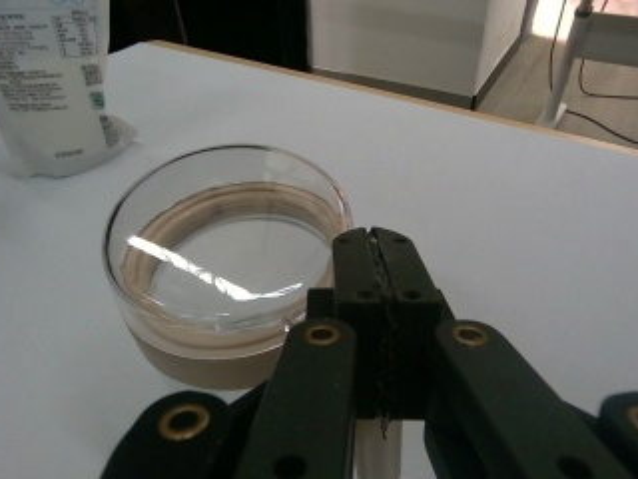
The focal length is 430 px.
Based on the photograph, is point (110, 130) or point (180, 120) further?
point (180, 120)

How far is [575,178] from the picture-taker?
0.32m

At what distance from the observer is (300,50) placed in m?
1.88

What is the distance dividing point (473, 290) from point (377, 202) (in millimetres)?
96

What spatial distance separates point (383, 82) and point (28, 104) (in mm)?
1700

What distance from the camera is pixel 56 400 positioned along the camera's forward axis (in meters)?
0.21

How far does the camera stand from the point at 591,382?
20.1 cm

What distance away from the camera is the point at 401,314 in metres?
0.08

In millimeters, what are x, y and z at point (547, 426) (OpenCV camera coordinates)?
(27, 22, 51)

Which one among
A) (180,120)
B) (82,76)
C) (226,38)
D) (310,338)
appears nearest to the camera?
(310,338)

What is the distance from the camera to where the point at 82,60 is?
31.9 centimetres

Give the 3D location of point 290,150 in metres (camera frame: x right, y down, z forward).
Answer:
(-0.024, -0.075, 0.367)

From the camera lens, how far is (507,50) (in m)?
1.98

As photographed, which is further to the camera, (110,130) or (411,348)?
(110,130)

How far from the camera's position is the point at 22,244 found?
0.30 m

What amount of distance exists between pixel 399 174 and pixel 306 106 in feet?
0.47

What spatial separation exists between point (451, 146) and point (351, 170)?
8.9 cm
